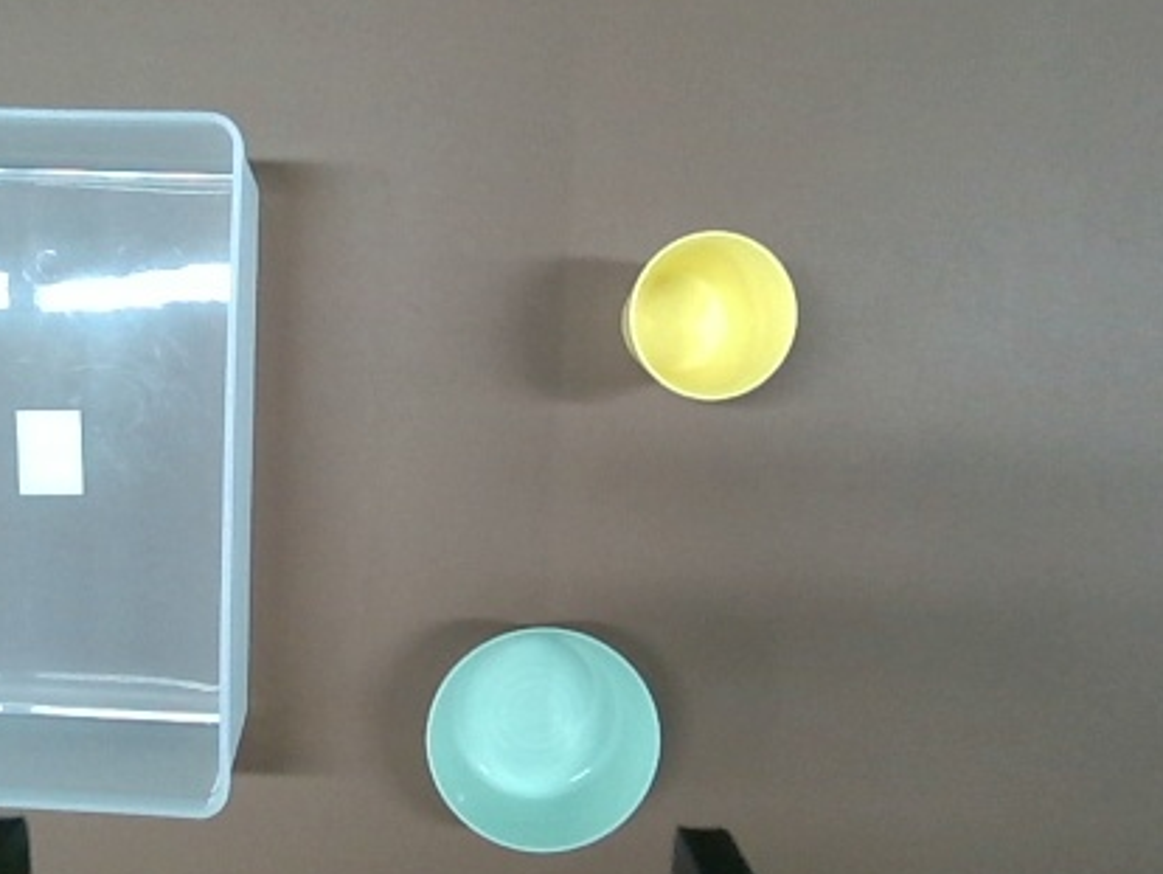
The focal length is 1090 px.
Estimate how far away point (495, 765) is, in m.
0.60
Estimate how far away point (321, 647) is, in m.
0.60
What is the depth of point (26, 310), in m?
0.58
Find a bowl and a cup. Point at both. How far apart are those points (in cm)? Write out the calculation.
Bowl: pixel (543, 737), depth ~ 60.4 cm
Cup: pixel (709, 316), depth ~ 57.6 cm
Offset in the image plane ~ 24.5 cm
Depth offset = 60.4 - 57.6 = 2.8 cm
Straight-line distance = sqrt(offset in the image plane**2 + depth offset**2) = sqrt(24.5**2 + 2.8**2) = 24.7 cm
